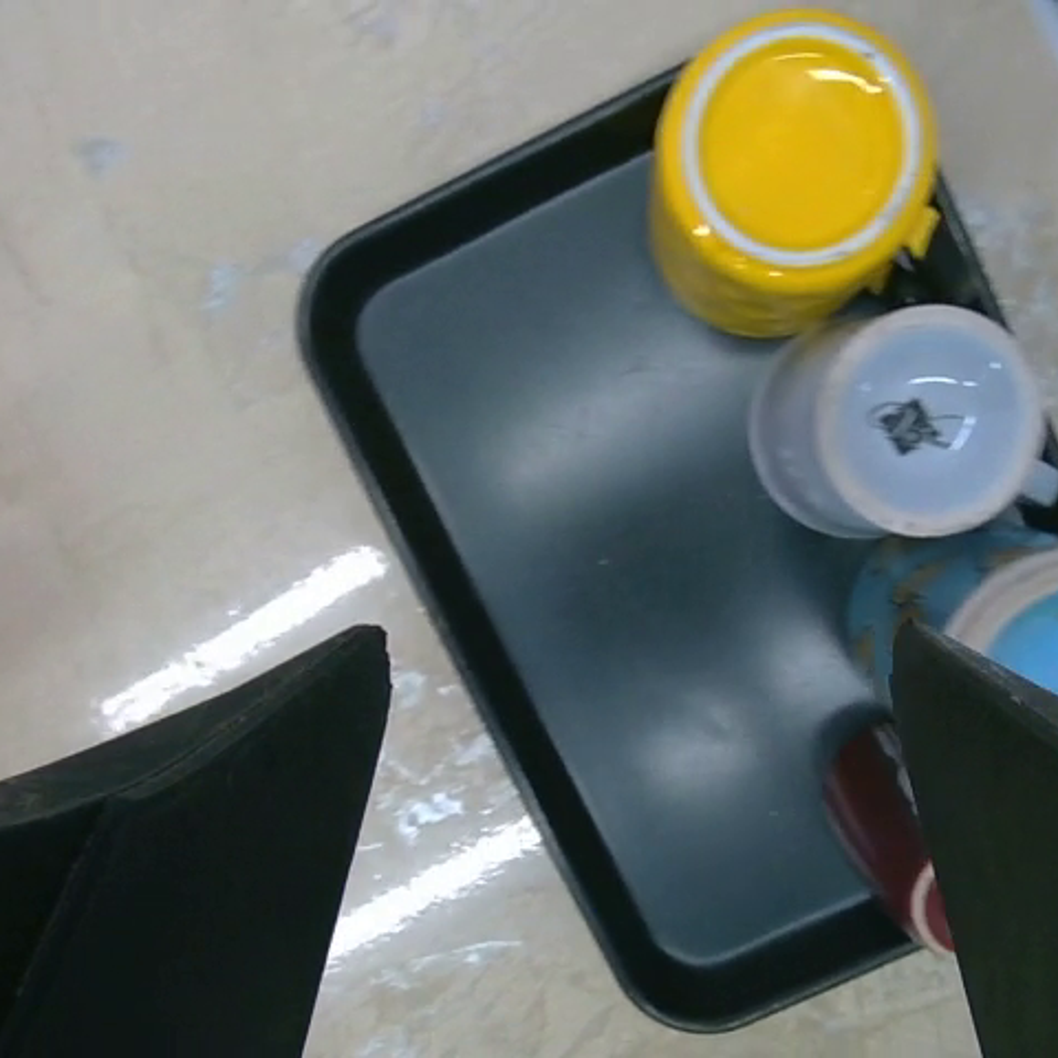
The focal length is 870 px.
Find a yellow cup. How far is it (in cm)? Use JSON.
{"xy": [794, 166], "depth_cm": 25.2}
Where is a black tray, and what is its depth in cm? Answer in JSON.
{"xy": [565, 554], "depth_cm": 35.0}
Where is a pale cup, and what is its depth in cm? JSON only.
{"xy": [898, 422], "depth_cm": 25.3}
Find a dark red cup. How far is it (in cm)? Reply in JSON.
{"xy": [882, 827], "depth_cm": 30.0}
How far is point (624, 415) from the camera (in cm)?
34.5
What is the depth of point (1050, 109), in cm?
33.1
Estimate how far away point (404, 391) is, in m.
0.344
